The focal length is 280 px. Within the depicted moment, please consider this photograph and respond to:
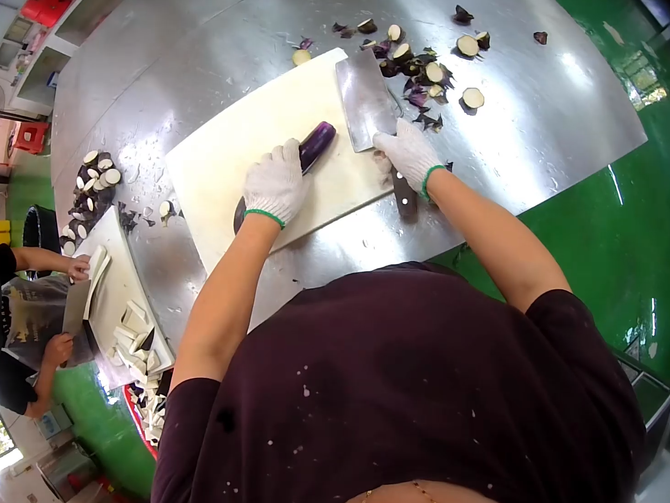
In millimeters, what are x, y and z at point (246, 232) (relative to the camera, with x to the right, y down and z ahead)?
(-114, -26, 349)

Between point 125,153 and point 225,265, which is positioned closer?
point 225,265

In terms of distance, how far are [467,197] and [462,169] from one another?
149 millimetres

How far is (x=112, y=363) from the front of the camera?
552mm

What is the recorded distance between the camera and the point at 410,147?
359 mm

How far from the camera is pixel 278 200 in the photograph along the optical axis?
0.379 meters

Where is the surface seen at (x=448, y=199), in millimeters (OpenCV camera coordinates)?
(149, -69, 344)

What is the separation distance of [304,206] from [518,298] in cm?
35.4

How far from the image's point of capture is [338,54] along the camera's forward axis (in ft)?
1.472

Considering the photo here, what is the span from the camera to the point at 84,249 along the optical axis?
57.5cm

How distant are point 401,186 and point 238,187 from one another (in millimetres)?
284

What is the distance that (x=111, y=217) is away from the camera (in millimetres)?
556

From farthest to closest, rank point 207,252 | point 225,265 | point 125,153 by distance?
point 125,153 > point 207,252 > point 225,265

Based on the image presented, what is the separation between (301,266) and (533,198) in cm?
45.5

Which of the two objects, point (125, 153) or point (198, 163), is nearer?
point (198, 163)

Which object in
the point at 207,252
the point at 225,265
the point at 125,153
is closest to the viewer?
the point at 225,265

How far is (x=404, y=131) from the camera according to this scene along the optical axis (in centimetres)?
38.2

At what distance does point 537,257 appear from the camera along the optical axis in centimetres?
25.4

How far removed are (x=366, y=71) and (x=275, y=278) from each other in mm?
413

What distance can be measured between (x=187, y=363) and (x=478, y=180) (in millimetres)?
511

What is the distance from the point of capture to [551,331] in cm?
15.7

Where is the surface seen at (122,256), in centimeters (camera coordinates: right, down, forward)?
(-53.5, 0.4, 55.7)
